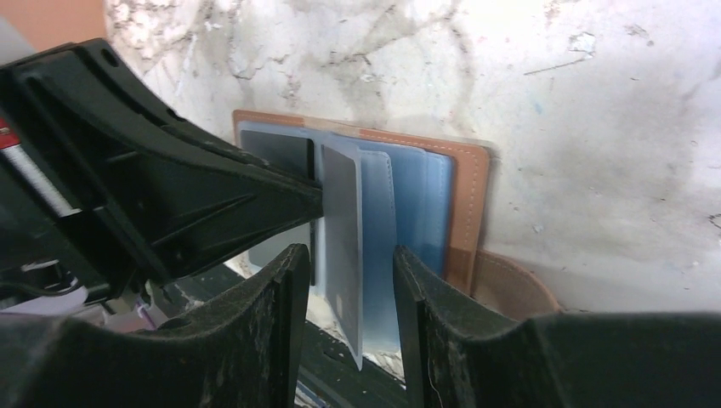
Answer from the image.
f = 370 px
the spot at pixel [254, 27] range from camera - 20.2cm.
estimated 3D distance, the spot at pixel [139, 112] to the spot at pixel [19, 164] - 4.6cm.
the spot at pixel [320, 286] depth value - 21.5cm.
